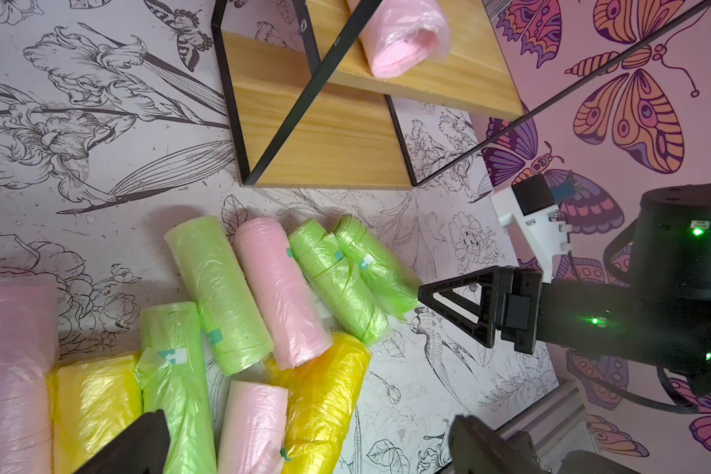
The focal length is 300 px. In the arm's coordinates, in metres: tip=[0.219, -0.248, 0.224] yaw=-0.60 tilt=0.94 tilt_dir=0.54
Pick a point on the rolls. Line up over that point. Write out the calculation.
Rolls: at (220, 295)
Going straight down, the gripper lands at: (202, 400)
Offset right in the picture ≈ 0.005 m
Offset up in the picture ≈ 0.079 m
Picture right, in the arm's axes = (cos(yaw), sin(yaw)) = (cos(-0.60), sin(-0.60)) = (0.825, -0.565)
Picture up, in the arm's axes = (-sin(yaw), cos(yaw)) = (0.565, 0.825)
Move = offset right × picture right + offset up × picture up = 0.005 × (0.825, -0.565) + 0.079 × (0.565, 0.825) = (0.049, 0.062) m
Goal = tip + move = (0.219, -0.248) + (0.049, 0.062) = (0.268, -0.186) m
Distance to move = √(0.049² + 0.062²) = 0.079 m
Lined up before the move (within 0.02 m)? 0.079 ≥ 0.02, so no
